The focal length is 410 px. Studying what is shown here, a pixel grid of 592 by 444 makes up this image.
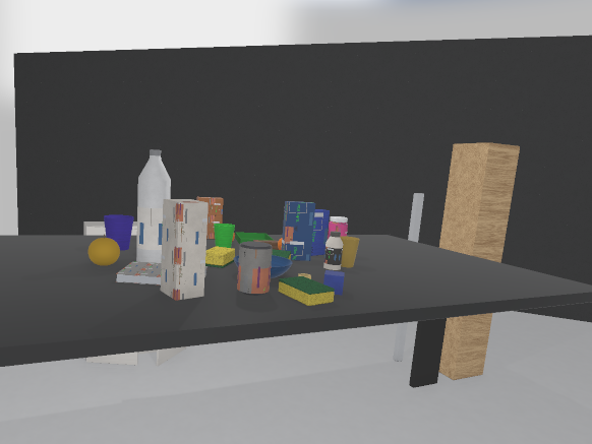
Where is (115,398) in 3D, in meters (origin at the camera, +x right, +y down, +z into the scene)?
(-0.909, 0.894, 1.969)

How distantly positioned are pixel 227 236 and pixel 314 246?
0.975 feet

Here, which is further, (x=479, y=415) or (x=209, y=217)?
(x=479, y=415)

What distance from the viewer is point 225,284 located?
3.173 ft

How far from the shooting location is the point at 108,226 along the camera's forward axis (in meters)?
1.210

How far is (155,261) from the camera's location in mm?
1101

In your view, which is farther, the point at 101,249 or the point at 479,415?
the point at 479,415

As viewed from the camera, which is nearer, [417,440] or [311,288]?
[311,288]

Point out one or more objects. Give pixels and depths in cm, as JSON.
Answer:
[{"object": "cup", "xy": [224, 235], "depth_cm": 135.9}, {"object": "bottle", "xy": [334, 252], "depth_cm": 121.9}, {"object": "sponge", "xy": [306, 291], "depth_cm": 87.2}]

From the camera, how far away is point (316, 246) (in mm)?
1417

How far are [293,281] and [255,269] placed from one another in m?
0.094

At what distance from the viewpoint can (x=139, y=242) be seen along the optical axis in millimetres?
1096

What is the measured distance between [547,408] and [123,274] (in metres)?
2.467

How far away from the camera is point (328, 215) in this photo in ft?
4.699

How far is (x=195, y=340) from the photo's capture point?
0.687 m

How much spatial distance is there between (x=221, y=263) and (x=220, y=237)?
0.249 metres

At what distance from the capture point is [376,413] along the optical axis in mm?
2134

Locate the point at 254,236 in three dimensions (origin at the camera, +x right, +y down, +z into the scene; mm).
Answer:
(-169, 60, 1653)
